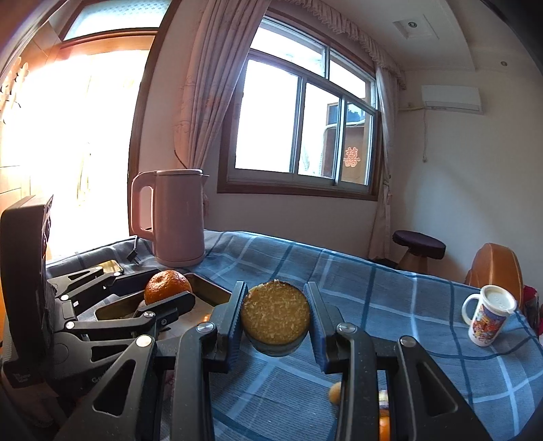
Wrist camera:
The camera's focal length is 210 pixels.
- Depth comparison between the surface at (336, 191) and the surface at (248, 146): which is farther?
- For the surface at (336, 191) versus the surface at (248, 146), the deeper object is the surface at (336, 191).
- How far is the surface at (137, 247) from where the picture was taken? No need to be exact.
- The distance from the camera to the surface at (137, 247) is 48 cm.
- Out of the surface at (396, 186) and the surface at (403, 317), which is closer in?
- Of the surface at (396, 186) and the surface at (403, 317), the lower depth value goes to the surface at (403, 317).
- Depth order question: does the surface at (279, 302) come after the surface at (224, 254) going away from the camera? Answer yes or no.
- no
